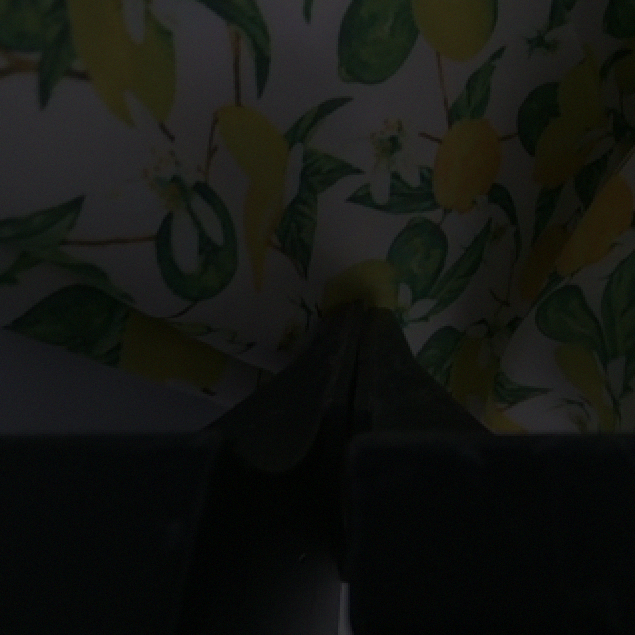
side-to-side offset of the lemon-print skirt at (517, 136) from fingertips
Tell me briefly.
Close to 1.4 inches to the right.

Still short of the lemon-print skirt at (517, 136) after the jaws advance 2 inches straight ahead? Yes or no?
no

